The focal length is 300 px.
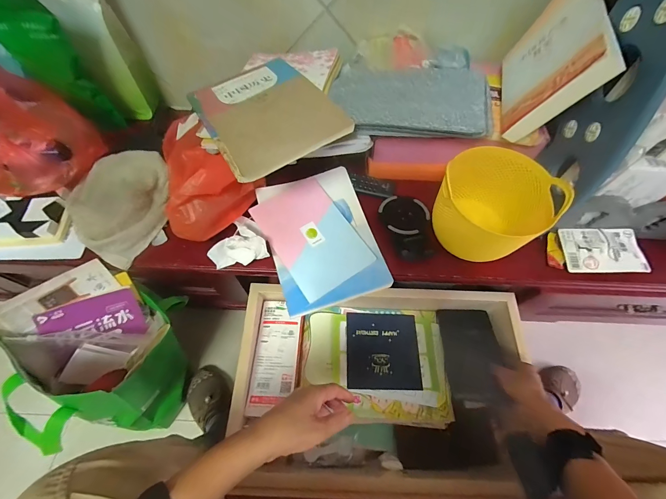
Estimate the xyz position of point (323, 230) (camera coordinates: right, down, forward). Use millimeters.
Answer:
(-18, -34, 551)

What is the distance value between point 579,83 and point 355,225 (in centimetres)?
36.9

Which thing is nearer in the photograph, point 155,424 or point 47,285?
point 47,285

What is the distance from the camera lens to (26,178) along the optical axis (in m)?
0.536

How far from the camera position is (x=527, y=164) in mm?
494

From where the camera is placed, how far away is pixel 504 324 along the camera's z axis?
23.13 inches

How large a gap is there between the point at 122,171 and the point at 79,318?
0.271 m

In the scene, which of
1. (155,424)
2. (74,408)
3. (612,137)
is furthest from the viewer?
(155,424)

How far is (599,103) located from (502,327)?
400 mm

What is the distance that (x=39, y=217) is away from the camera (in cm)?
54.9

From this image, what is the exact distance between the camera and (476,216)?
585mm

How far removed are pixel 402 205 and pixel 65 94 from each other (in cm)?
65.6

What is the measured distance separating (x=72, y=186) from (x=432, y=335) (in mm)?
753

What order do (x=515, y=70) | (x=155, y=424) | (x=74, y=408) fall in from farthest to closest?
(x=155, y=424), (x=515, y=70), (x=74, y=408)

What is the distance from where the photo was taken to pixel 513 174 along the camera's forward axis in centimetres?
51.4

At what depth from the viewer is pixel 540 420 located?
414mm

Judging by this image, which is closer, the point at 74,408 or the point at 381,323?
the point at 74,408

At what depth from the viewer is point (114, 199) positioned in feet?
1.702

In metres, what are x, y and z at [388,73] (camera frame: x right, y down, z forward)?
(0.091, -0.291, 0.499)

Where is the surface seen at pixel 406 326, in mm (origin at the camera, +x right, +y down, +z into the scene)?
(157, 164, 644)

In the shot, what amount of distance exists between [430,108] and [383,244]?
0.232m

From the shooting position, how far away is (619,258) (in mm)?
516
